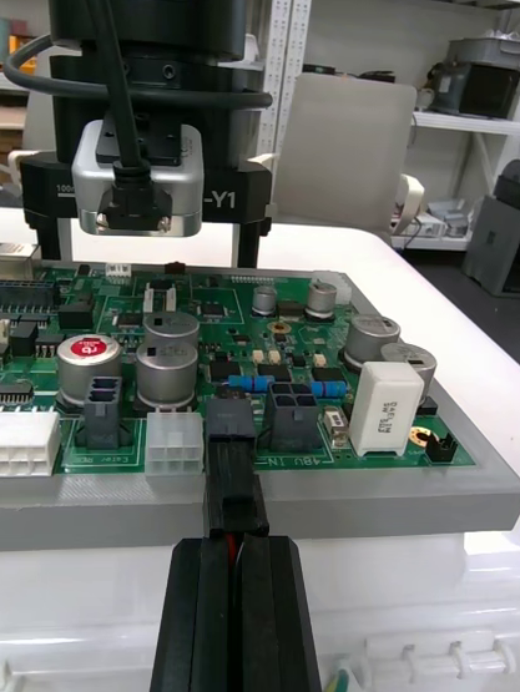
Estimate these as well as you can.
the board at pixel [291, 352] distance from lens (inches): 7
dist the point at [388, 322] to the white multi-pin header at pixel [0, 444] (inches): 5
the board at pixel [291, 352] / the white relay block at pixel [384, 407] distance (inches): 2
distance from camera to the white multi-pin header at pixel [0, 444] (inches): 4
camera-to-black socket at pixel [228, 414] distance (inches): 5
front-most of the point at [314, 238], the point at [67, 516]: point at [67, 516]
